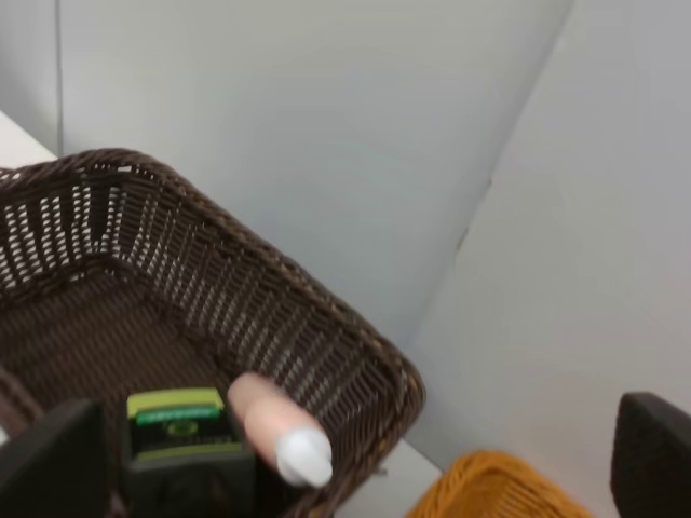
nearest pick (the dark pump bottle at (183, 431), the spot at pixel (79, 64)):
The dark pump bottle at (183, 431)
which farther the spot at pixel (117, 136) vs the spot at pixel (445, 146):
The spot at pixel (117, 136)
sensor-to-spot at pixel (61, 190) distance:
453 mm
